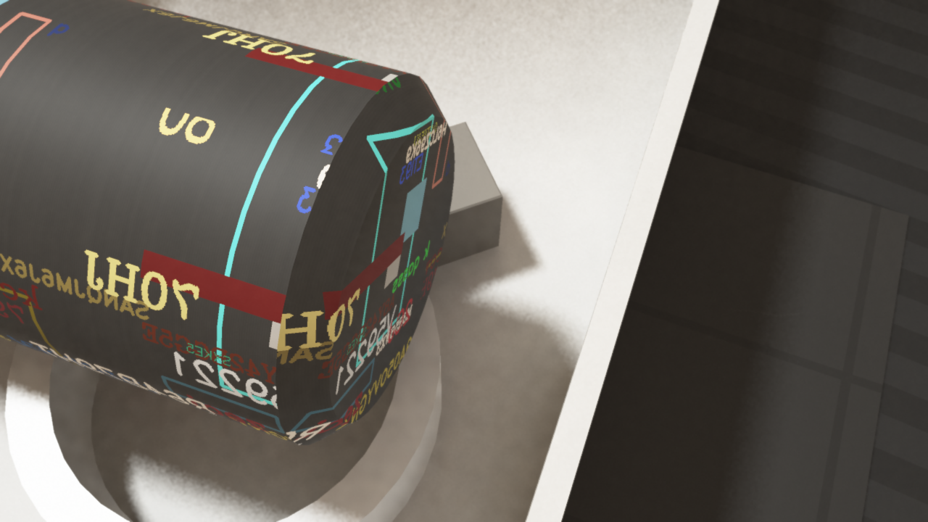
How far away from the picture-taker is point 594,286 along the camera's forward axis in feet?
0.734

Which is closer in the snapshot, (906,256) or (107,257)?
(107,257)

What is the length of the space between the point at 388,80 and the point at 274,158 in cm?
2.5

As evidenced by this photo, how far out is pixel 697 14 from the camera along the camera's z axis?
172mm

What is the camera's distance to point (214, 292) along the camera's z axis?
0.414 feet

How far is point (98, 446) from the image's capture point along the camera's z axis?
0.203 m

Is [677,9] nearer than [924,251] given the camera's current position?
No

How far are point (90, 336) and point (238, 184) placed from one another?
1.52 inches

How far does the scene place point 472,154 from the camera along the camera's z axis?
21.3cm

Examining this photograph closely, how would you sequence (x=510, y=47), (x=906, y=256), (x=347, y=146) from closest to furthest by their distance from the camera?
(x=347, y=146) → (x=906, y=256) → (x=510, y=47)

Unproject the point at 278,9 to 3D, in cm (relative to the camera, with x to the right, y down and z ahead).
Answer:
(-5.9, -7.9, 27.0)

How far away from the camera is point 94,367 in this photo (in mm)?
149

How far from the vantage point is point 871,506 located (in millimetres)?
201

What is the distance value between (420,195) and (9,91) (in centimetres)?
6.9

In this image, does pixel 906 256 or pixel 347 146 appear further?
pixel 906 256

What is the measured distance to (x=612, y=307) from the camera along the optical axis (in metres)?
0.141

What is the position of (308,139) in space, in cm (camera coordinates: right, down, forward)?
(-2.3, -1.8, 12.7)

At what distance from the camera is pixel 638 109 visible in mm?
252

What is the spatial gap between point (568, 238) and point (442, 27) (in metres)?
0.083

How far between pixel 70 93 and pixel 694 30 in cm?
11.5

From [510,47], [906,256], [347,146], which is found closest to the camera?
[347,146]

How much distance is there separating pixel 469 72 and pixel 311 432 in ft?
0.474

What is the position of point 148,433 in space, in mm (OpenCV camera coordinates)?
(-75, 41, 204)
